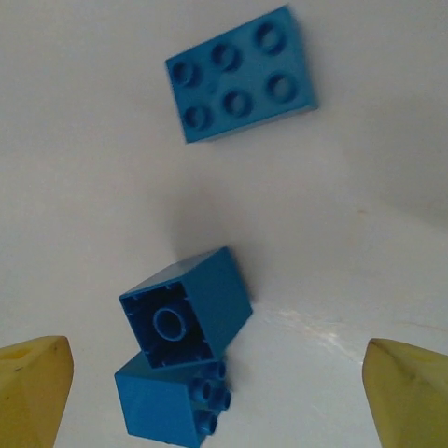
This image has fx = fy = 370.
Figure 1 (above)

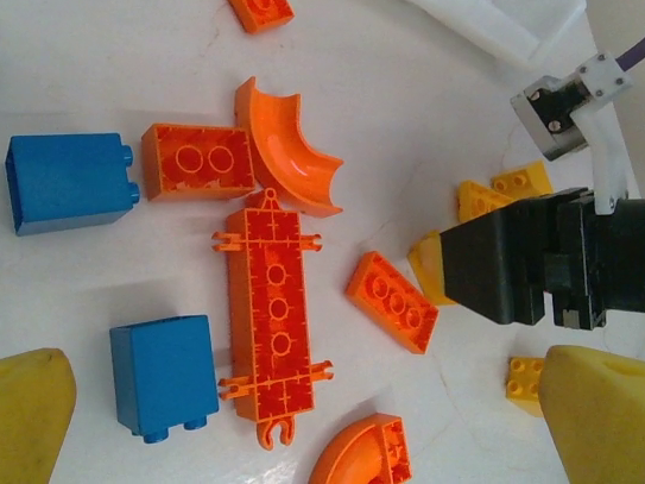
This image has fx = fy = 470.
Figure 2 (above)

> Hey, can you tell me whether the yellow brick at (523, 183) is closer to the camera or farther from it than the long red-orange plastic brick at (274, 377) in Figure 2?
farther
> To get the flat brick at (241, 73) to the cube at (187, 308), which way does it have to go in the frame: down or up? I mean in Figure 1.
down
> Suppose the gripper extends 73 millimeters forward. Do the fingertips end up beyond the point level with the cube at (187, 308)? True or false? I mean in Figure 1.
True
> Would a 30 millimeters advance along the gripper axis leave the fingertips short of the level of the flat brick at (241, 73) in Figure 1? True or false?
True
